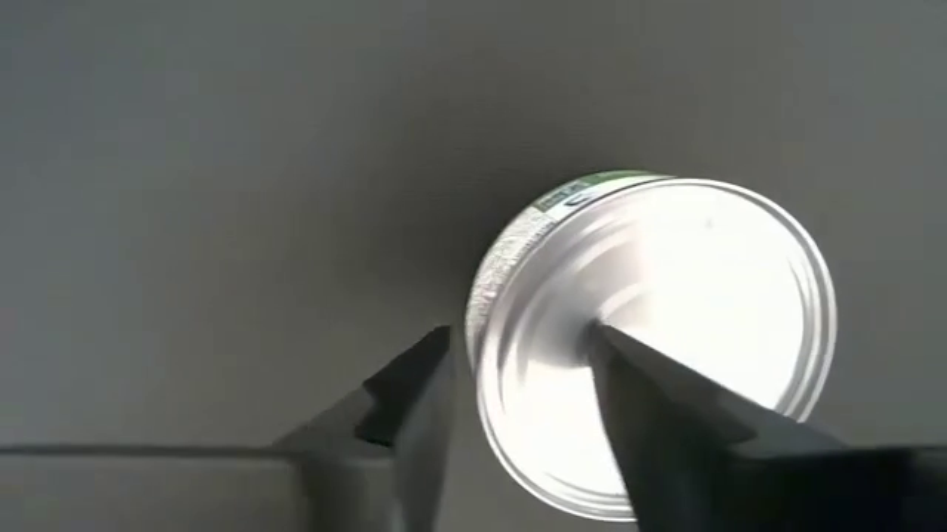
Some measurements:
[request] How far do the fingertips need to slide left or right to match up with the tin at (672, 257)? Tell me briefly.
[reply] 3 cm to the right, more or less.
